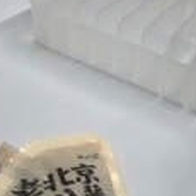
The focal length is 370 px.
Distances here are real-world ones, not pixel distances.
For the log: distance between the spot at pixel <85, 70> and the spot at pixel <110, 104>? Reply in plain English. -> I'd say 5.5 centimeters.
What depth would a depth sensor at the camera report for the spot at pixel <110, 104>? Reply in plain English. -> I'd say 34.5 centimeters.
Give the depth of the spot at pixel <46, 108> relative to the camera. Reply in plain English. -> 33.3 centimeters or so.
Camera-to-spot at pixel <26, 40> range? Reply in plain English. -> The camera is 41.6 centimeters from the spot at pixel <26, 40>.
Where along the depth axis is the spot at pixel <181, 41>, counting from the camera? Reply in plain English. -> About 33.0 centimeters from the camera.
